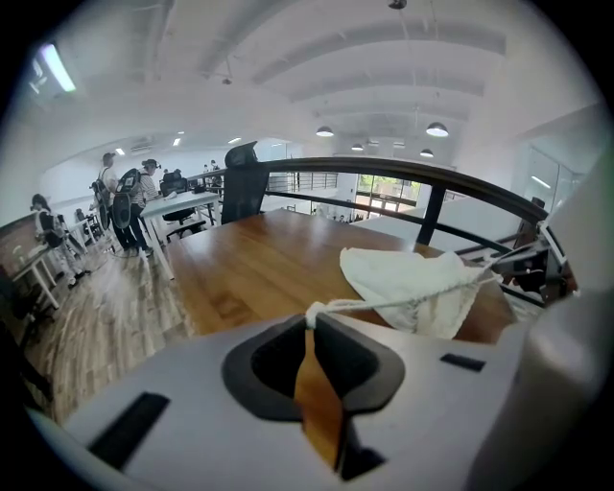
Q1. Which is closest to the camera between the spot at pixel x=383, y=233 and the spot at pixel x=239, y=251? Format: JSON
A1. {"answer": "spot at pixel x=239, y=251"}

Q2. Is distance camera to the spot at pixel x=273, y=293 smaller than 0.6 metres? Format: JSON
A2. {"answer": true}

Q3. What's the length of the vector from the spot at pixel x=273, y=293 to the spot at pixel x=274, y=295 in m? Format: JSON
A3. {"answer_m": 0.005}

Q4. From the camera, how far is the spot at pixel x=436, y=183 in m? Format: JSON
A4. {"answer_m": 0.433}

